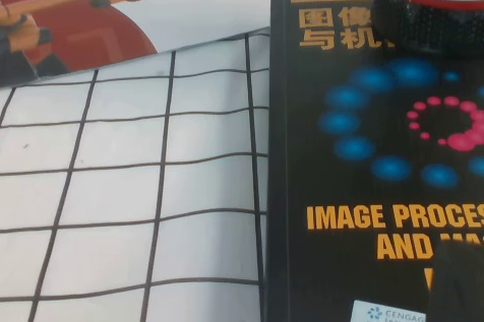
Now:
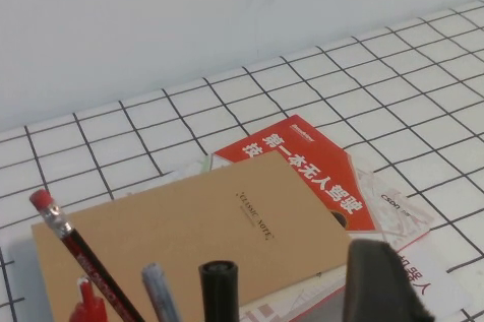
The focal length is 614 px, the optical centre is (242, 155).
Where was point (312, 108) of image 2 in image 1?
out of view
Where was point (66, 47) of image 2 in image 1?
out of view
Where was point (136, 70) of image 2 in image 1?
out of view
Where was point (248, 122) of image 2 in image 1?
out of view
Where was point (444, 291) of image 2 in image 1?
out of view
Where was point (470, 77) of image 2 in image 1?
out of view
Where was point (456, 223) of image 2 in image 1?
out of view
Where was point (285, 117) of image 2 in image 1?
out of view
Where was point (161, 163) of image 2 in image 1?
out of view
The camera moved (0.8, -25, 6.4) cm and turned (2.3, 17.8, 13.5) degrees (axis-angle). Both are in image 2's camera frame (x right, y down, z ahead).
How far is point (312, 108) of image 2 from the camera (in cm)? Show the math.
In image 1: out of view, so can't triangulate
Estimated depth ~ 60.3 cm
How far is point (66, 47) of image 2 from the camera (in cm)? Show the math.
In image 1: out of view, so can't triangulate
Estimated depth ~ 56.0 cm
